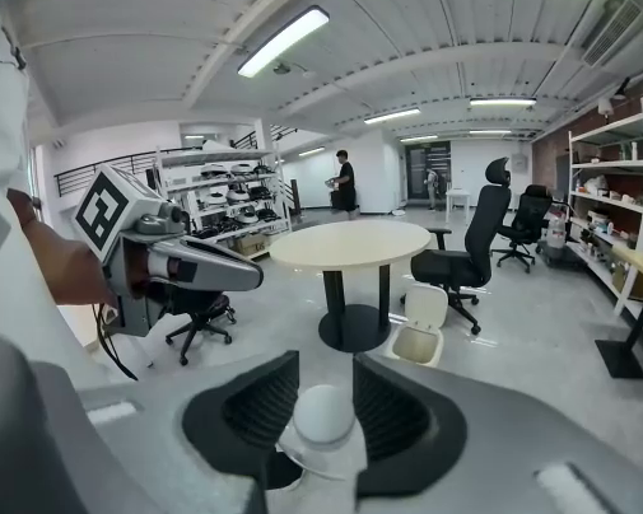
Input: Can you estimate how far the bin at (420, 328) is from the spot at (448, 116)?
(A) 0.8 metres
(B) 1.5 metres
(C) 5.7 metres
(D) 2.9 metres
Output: (C) 5.7 metres
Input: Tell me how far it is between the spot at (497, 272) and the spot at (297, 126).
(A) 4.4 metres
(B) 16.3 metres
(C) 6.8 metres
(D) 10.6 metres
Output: (A) 4.4 metres
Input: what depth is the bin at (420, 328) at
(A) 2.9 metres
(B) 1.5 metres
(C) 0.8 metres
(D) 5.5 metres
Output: (C) 0.8 metres
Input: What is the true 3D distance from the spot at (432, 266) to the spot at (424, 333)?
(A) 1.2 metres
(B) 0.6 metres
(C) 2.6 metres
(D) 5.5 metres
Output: (B) 0.6 metres
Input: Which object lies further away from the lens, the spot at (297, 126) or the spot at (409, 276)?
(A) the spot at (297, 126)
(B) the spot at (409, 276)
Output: (A) the spot at (297, 126)
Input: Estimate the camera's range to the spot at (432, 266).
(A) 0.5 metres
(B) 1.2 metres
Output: (B) 1.2 metres
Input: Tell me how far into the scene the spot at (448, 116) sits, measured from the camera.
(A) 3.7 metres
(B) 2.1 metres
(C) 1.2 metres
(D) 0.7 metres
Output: (A) 3.7 metres
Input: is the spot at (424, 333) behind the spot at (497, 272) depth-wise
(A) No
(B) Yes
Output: (A) No
